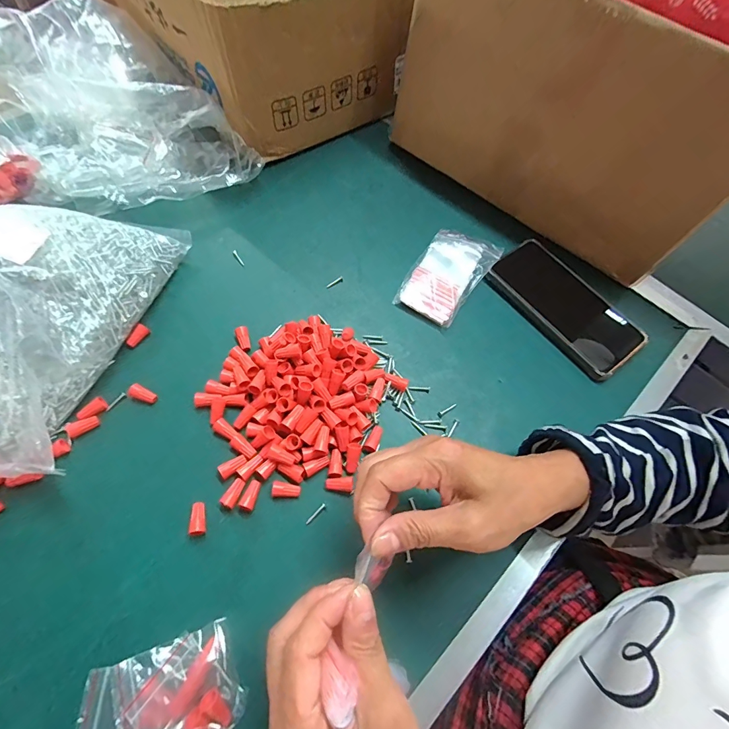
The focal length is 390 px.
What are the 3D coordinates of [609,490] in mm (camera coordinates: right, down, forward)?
(156, 80, 246)

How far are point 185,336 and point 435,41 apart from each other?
384 millimetres

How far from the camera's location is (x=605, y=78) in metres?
0.325

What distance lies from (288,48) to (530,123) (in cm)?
25.5

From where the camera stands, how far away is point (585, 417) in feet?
1.175

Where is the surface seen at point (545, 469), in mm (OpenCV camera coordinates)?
(113, 65, 241)

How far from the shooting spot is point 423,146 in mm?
473

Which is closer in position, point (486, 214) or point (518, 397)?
point (518, 397)

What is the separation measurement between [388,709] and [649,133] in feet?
1.520

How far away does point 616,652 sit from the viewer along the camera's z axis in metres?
0.232

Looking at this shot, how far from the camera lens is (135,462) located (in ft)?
1.050

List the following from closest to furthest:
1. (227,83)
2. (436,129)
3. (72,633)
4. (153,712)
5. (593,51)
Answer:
(153,712) < (72,633) < (593,51) < (227,83) < (436,129)

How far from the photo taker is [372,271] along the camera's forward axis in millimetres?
426

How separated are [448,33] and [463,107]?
6.4cm

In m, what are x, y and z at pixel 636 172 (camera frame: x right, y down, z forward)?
(0.263, -0.186, 0.374)

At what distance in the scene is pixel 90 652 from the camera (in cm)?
26.3

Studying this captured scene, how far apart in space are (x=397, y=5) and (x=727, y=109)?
339 millimetres

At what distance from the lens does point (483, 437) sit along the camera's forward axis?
34.6 cm

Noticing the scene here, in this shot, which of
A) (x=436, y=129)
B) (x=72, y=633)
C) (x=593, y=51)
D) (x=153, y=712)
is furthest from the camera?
(x=436, y=129)

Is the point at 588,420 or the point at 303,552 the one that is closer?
the point at 303,552

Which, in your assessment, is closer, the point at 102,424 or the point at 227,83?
the point at 102,424

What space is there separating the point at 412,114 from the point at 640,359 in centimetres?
37.0

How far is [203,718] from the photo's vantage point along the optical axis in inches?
9.39
